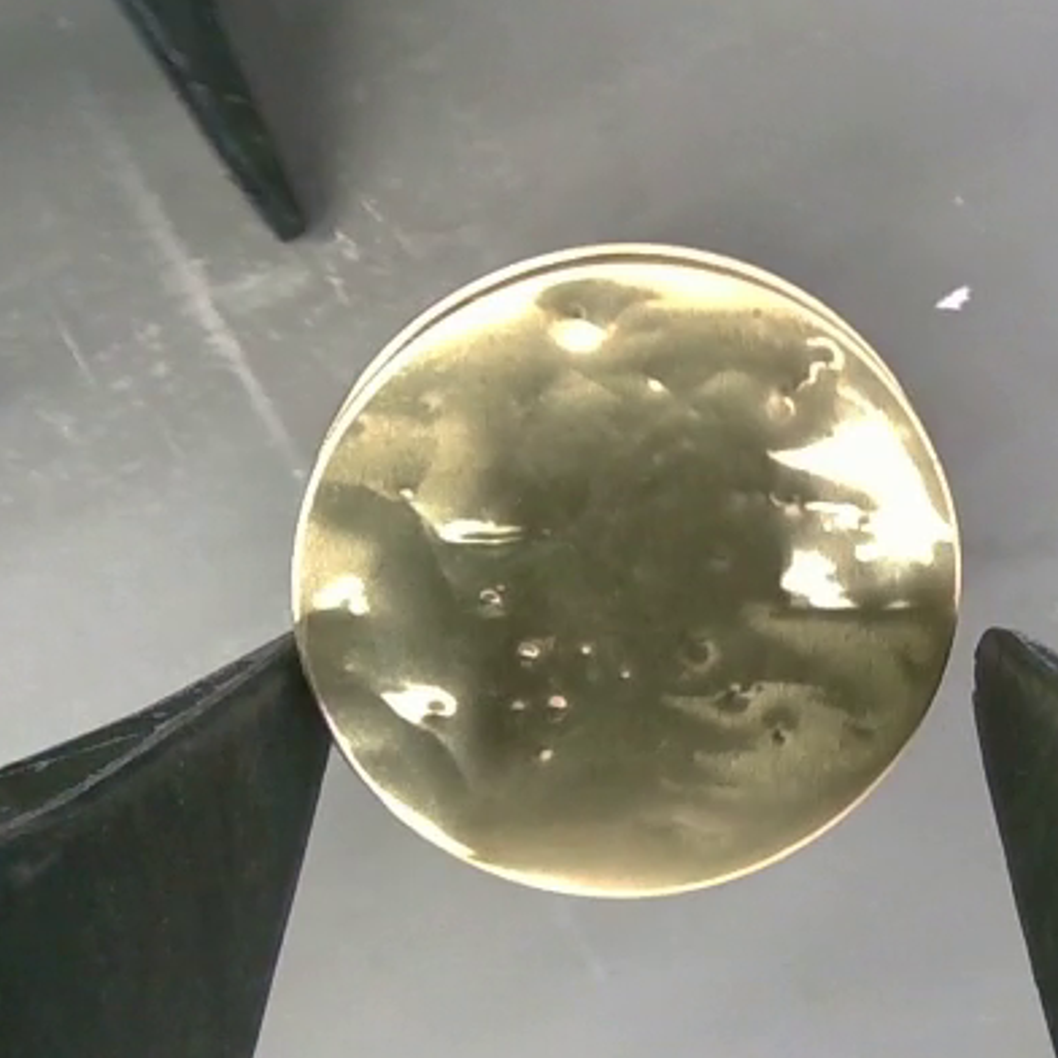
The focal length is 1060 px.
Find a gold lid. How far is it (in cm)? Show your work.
Position in the image: (624, 557)
Opposite edges: (295, 570), (956, 570)
Size in the image = 956 - 295 = 661 px
Actual size ≈ 8.0 cm
Distance from the camera = focal length * actual size / size in the image = 1060 * 8.0 / 661 = 12.8 cm
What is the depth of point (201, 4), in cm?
12.9
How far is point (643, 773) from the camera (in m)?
0.132
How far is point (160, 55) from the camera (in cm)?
13.2
